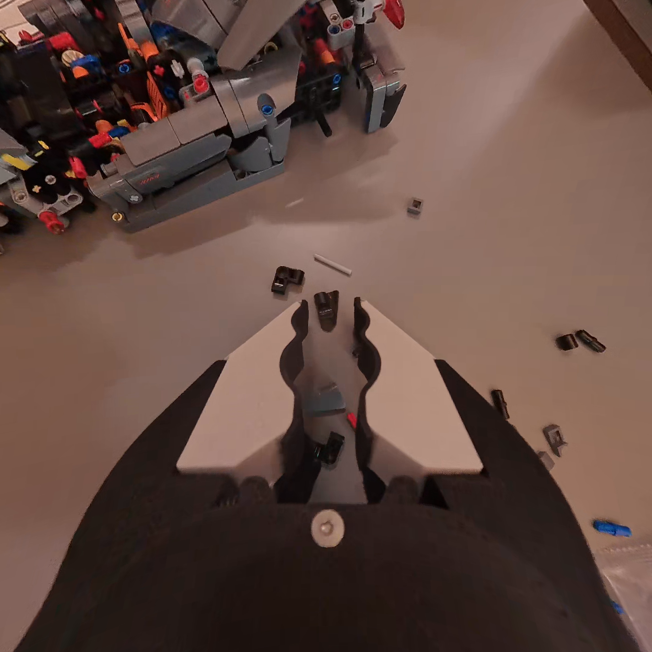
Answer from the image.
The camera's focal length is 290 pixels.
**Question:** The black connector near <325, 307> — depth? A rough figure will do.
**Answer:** 16 centimetres

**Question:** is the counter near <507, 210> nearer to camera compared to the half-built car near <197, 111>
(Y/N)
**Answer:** N

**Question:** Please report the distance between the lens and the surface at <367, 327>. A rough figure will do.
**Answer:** 11 centimetres

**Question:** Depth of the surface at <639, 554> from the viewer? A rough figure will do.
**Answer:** 15 centimetres

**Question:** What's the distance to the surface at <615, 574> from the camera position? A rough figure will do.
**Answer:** 15 centimetres

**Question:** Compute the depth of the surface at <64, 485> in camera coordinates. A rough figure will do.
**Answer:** 15 centimetres

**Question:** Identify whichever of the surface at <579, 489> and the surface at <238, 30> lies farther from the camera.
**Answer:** the surface at <579, 489>

